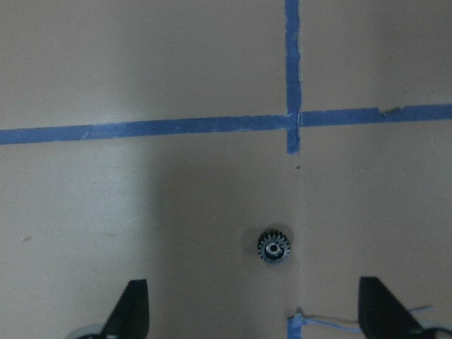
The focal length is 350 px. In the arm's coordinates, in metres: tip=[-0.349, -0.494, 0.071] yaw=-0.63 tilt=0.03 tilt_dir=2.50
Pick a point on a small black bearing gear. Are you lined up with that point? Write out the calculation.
Small black bearing gear: pixel (272, 245)
Going straight down, the gripper lands at: (246, 230)
Offset right in the image ~ 0.017 m
Offset up in the image ~ -0.008 m
Image right, in the arm's axes = (cos(yaw), sin(yaw)) = (cos(-0.63), sin(-0.63)) = (0.808, -0.589)
Image up, in the arm's axes = (-sin(yaw), cos(yaw)) = (0.589, 0.808)
Move = offset right * image right + offset up * image up = 0.017 * (0.808, -0.589) + (-0.008) * (0.589, 0.808) = (0.009, -0.016) m
Goal = tip + move = (-0.349, -0.494) + (0.009, -0.016) = (-0.340, -0.510) m
Length of the move = sqrt(0.009**2 + (-0.016)**2) = 0.018 m
Lined up (within 0.02 m)? 0.018 < 0.02, so yes
